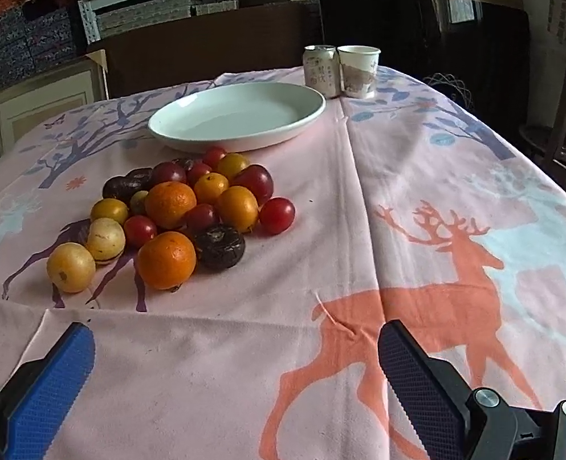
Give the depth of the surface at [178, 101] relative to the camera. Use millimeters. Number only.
542
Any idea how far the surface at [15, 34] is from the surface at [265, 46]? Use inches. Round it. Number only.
46
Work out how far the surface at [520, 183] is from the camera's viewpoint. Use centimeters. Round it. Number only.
32
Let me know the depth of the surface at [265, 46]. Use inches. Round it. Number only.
48
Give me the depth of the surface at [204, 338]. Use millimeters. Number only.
212
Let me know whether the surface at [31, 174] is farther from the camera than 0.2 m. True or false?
True.
